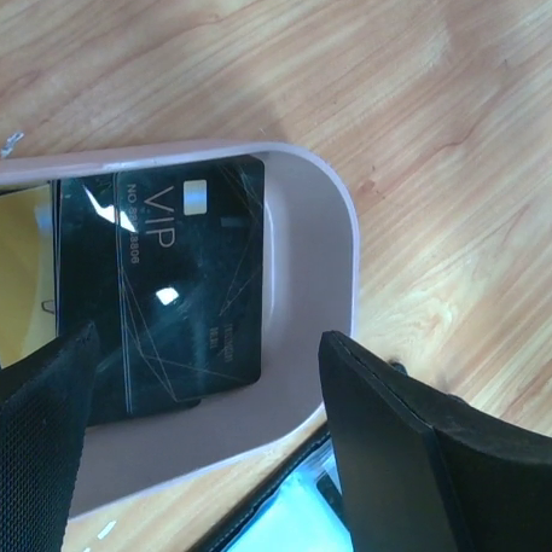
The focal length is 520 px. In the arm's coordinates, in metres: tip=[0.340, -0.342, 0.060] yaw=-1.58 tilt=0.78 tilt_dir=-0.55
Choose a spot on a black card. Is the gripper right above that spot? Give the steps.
Black card: pixel (161, 225)
Going straight down, the gripper lands at: (168, 303)
Error right in the image ≈ -0.002 m
Error up in the image ≈ 0.027 m
Image right, in the arm's axes = (cos(yaw), sin(yaw)) = (cos(-1.58), sin(-1.58)) = (-0.009, -1.000)
Image up, in the arm's axes = (-sin(yaw), cos(yaw)) = (1.000, -0.009)
Move = error right × image right + error up × image up = -0.002 × (-0.009, -1.000) + 0.027 × (1.000, -0.009) = (0.027, 0.002) m
New position = tip + move = (0.340, -0.342) + (0.027, 0.002) = (0.367, -0.340) m
Length of the move = √(0.027² + 0.002²) = 0.027 m
Lined up (within 0.02 m)? 0.027 ≥ 0.02, so no
